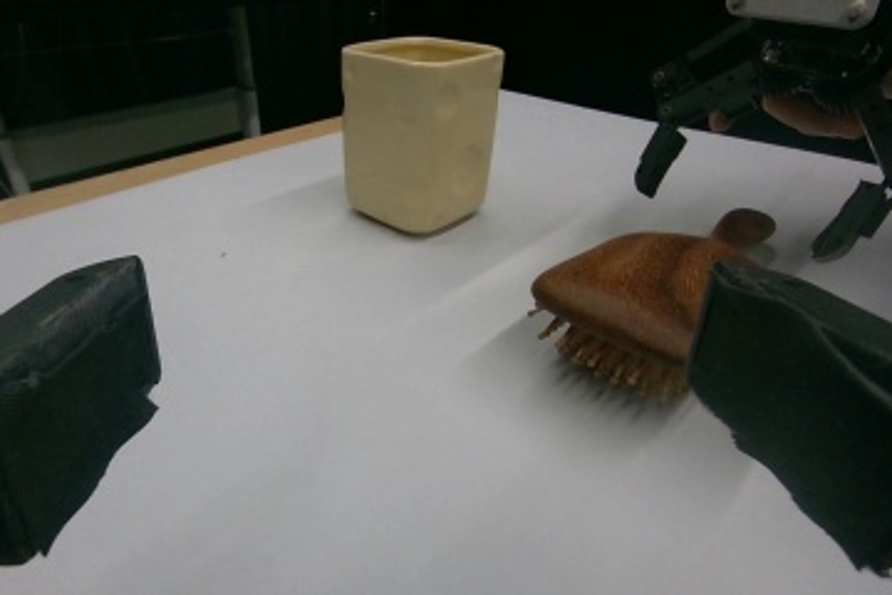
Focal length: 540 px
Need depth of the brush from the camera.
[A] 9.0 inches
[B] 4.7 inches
A
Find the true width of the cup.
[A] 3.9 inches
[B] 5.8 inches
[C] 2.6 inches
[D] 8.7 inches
A
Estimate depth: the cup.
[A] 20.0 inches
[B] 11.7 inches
B
